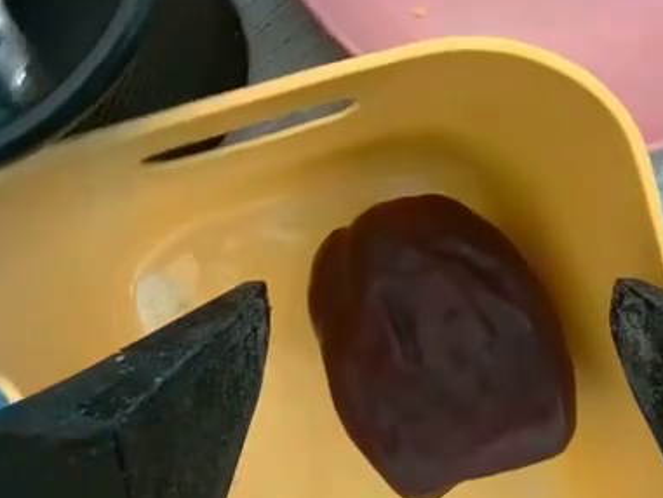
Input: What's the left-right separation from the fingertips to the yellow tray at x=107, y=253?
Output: 0.087 m left
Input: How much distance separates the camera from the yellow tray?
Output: 0.150 m
